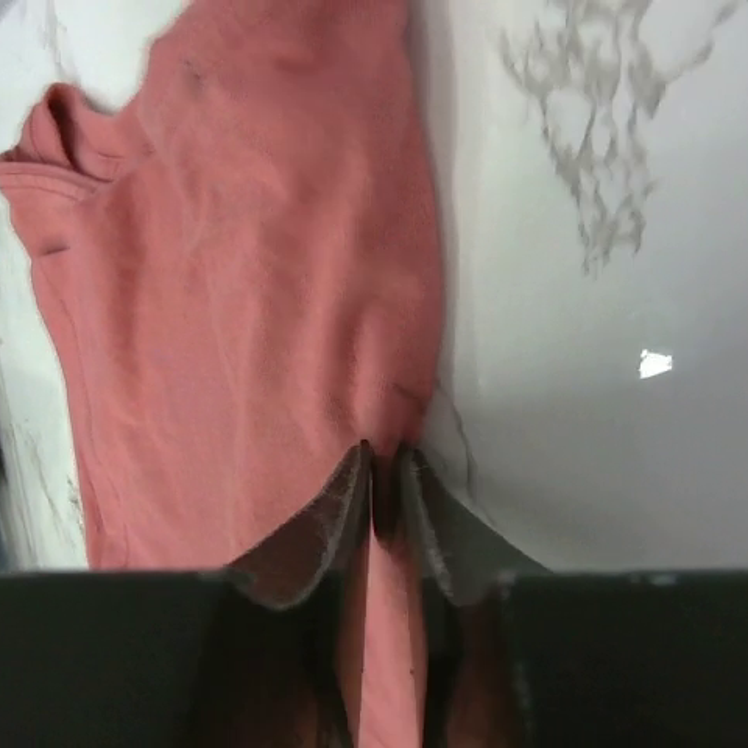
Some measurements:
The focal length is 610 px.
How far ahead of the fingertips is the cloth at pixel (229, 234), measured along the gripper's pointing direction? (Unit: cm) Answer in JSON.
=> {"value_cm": 5.6}
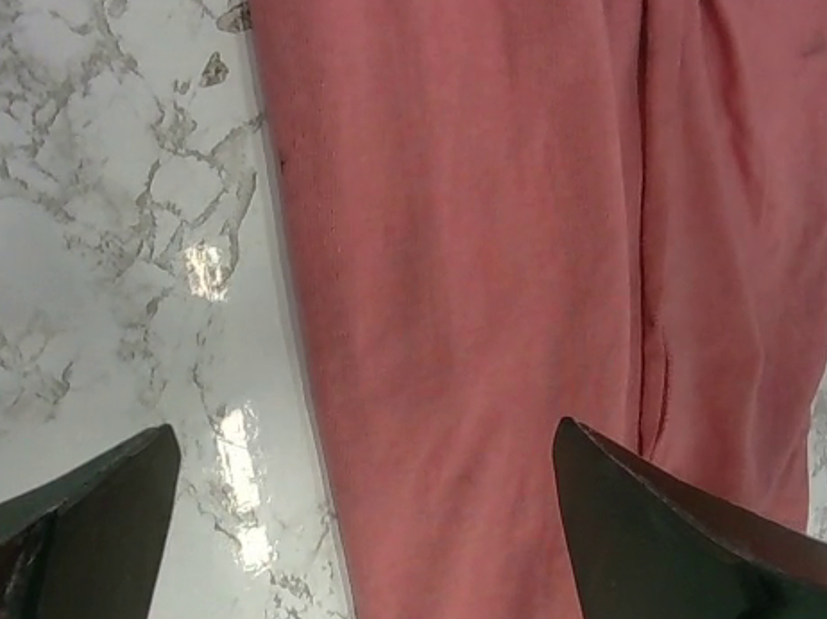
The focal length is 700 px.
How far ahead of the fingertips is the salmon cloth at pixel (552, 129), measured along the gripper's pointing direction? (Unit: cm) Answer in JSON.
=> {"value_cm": 11.3}
